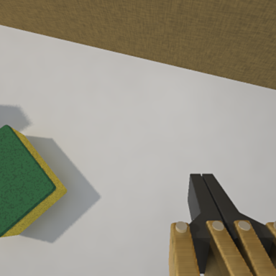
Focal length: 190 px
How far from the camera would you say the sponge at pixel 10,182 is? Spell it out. Twenty-two centimetres.
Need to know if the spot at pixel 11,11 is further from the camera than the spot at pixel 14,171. Yes.
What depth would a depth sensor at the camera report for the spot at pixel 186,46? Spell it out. Sixty-two centimetres.
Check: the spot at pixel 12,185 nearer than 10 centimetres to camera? No.
